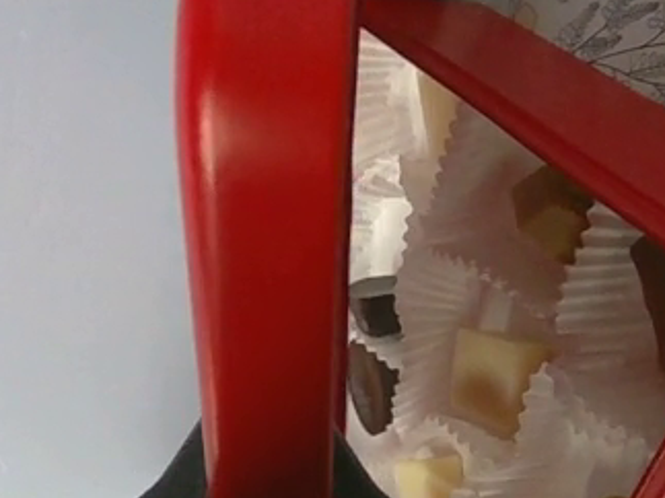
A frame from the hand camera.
Query: Does the point at (250, 414) sit beyond the 10cm mark from the camera? Yes or no?
Result: No
Query: Using depth, how far is the point at (645, 151) from the point at (622, 375)?
Result: Straight line: 5.8cm.
Query: What is the Euclidean distance between the point at (77, 447) and the point at (225, 33)?
Result: About 50.1cm, straight-line.
